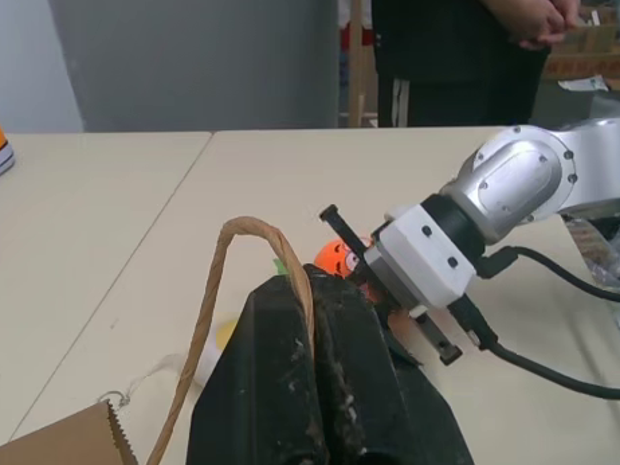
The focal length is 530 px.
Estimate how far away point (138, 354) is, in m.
0.38
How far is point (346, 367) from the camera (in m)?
0.07
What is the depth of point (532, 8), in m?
0.83
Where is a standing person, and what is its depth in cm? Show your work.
Location: (474, 6)
Edge pixels: (373, 26), (575, 26)
Apparent span = 575 - 373 = 202 px
Actual span ≈ 32.6 cm
Distance = focal length × actual span / apparent span = 530 × 32.6 / 202 = 85.5 cm
